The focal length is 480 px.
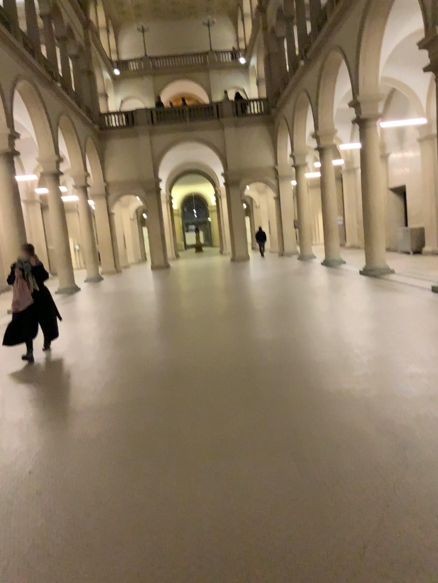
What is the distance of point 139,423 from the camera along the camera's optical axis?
166 inches

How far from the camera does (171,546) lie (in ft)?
8.22

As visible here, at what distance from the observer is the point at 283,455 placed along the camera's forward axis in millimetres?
3377

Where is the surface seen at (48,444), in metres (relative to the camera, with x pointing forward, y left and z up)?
(3.97, 1.39, -1.30)

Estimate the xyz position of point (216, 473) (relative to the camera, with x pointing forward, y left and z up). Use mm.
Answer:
(3211, 8, -1251)

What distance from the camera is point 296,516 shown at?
2658 millimetres

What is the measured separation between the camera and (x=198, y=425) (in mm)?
4039

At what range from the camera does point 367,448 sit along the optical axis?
3.37 meters

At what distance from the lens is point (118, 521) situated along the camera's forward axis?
2773 millimetres

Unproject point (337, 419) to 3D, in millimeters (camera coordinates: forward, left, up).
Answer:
(3906, -964, -1081)

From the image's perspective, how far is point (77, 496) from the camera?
309cm

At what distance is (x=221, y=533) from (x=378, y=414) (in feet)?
6.20

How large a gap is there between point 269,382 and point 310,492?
6.87 ft

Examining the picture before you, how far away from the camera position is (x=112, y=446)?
3.80m
